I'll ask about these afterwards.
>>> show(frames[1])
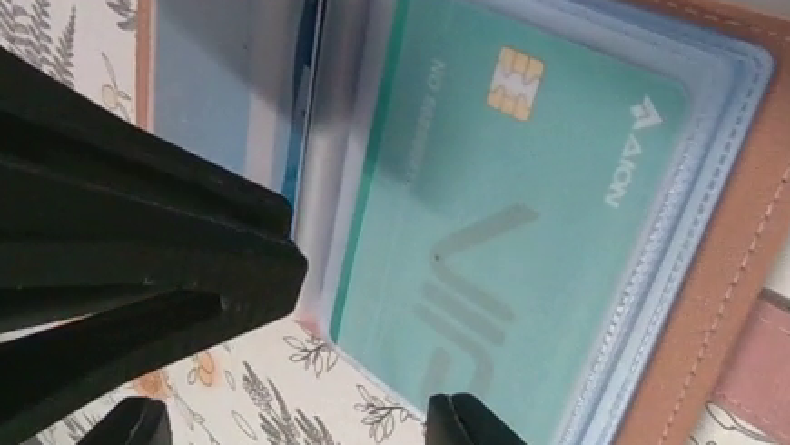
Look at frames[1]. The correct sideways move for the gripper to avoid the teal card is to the left.
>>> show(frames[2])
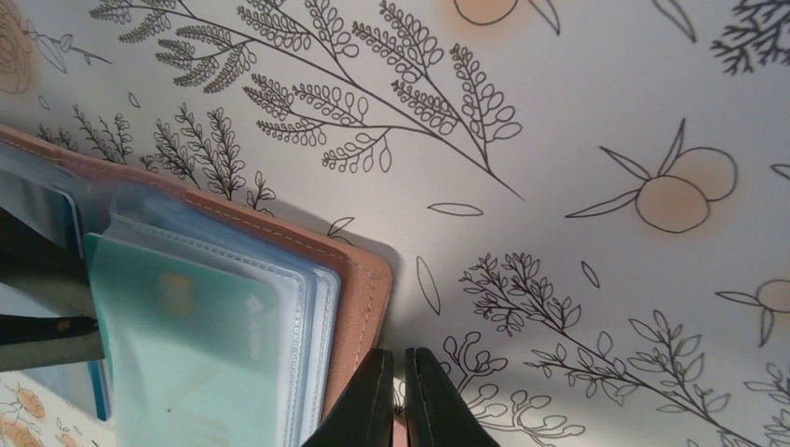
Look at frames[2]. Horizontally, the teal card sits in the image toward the left.
